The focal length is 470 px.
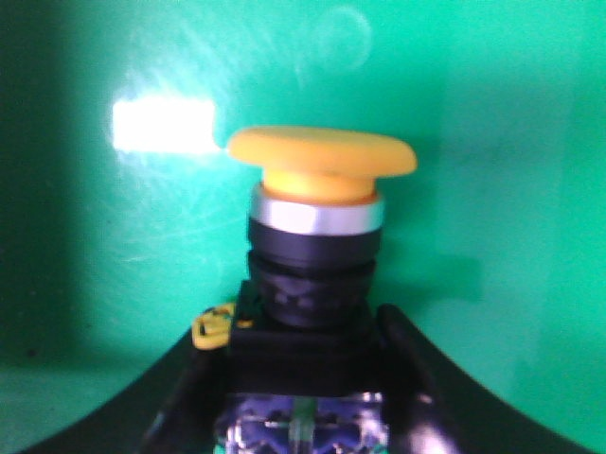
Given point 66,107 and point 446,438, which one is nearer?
point 446,438

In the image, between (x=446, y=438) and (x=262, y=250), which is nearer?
(x=446, y=438)

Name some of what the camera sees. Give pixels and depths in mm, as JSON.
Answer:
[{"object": "button", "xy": [308, 237], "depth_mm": 89}, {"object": "green belt", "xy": [492, 142], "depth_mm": 124}]

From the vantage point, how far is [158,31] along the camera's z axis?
0.116 meters

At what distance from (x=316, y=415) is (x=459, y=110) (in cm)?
8.3

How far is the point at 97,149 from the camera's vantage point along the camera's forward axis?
0.120m

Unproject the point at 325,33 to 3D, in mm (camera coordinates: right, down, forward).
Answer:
(6, -46, 117)

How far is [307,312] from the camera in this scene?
92mm

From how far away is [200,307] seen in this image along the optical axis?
0.129 metres

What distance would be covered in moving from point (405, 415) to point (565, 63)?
0.321ft

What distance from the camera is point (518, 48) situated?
0.394 feet

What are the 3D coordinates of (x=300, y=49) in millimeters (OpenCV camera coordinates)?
(0, -42, 118)

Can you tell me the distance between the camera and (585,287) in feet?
0.437

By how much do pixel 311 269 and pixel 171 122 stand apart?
5.7cm

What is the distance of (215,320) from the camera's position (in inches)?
4.18

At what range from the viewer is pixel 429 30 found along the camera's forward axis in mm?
118

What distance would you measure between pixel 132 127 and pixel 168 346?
2.37 inches

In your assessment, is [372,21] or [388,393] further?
[372,21]
